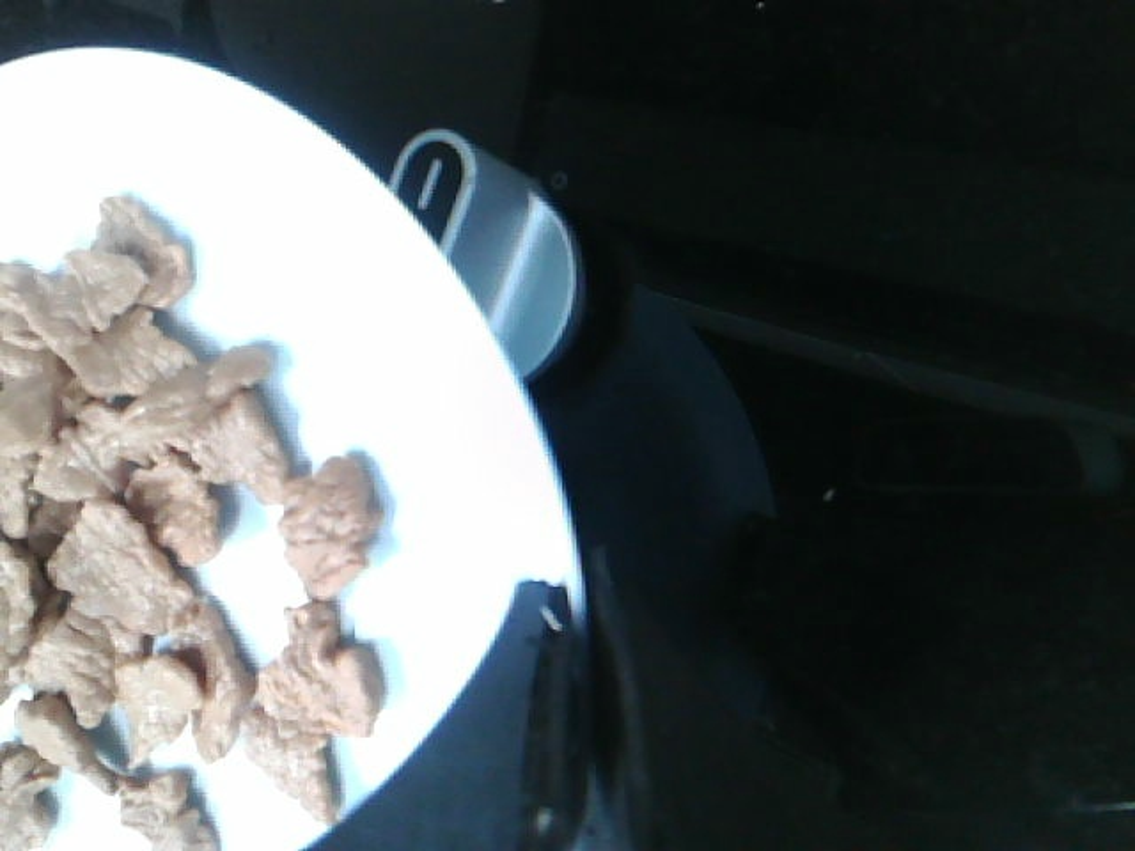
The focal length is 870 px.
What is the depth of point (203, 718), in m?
0.163
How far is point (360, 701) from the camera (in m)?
0.145
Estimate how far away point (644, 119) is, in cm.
17.3
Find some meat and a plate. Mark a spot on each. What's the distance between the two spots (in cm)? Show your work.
Meat: at (328, 523), depth: about 14.6 cm
Plate: at (313, 261), depth: about 14.1 cm
Offset in the image plane: about 4.3 cm
Depth offset = 14.6 - 14.1 = 0.5 cm
Total distance = sqrt(offset in the image plane^2 + depth offset^2) = sqrt(4.3^2 + 0.5^2) = 4.3 cm
